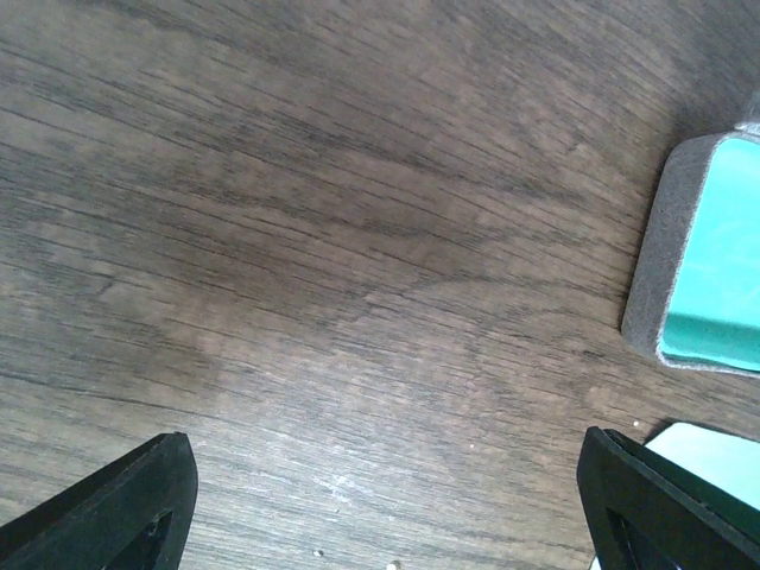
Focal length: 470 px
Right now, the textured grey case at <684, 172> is 0.112 meters from the gripper tips.
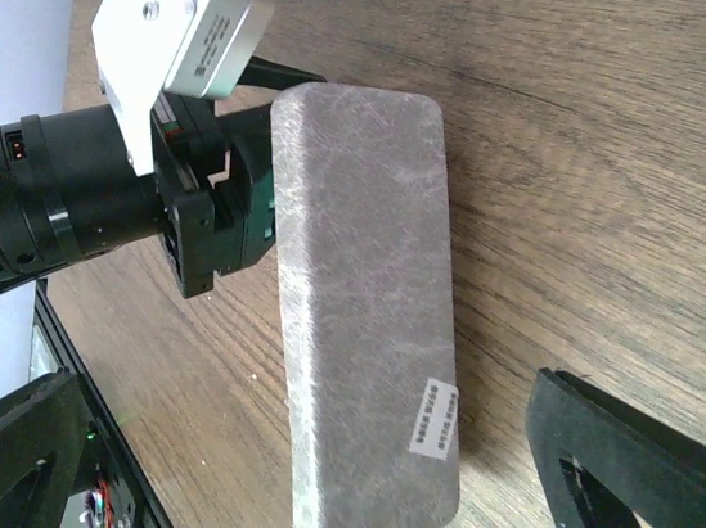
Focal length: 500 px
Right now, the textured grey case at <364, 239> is 0.072 meters from the gripper tips.
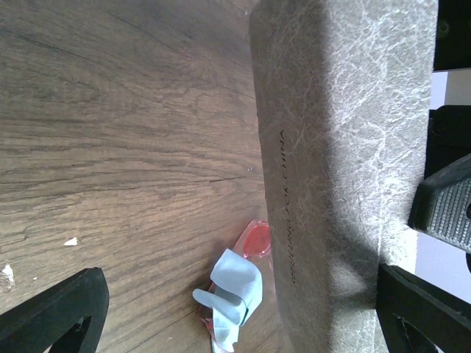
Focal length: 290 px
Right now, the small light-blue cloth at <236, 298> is 0.193 meters from the gripper tips.
